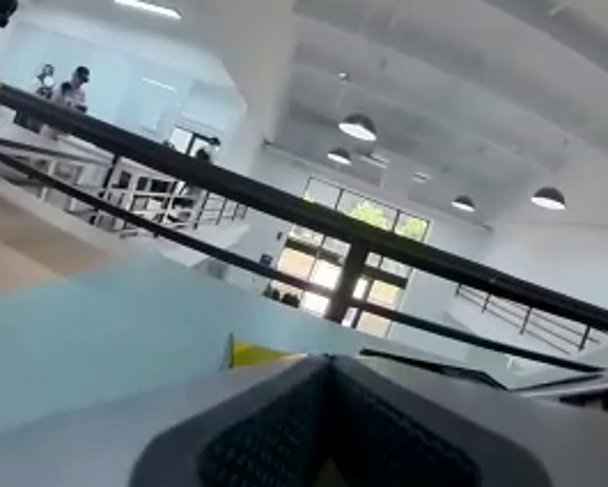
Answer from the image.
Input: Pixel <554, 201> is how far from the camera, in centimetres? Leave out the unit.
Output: 406.2
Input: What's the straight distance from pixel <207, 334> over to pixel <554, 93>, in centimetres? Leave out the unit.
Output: 510.7
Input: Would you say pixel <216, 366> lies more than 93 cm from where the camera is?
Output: nope
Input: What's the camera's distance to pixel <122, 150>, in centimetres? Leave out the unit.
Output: 92.3
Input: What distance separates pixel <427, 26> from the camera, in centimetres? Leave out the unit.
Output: 350.6
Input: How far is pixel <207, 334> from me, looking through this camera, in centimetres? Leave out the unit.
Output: 56.7
